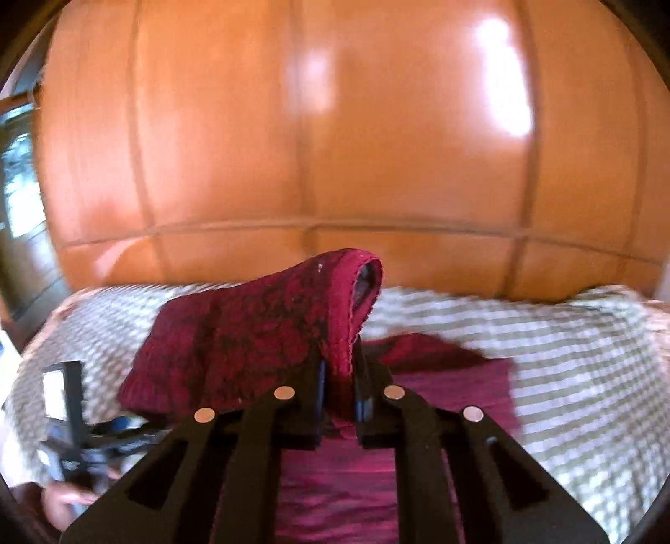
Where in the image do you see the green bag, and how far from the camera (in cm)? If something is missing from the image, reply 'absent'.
absent
Which has the larger distance to the camera, point x=287, y=404 or point x=366, y=83?
It's point x=366, y=83.
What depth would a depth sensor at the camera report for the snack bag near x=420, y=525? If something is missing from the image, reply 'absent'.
absent
Is point x=241, y=132 at less than 15 centimeters from the camera? Answer yes or no.
No.
Find the glossy orange wooden panelled wall. Give the pixel, then the depth in cm. If something is missing from the image, reply 'absent'.
x=335, y=126, 35 centimeters
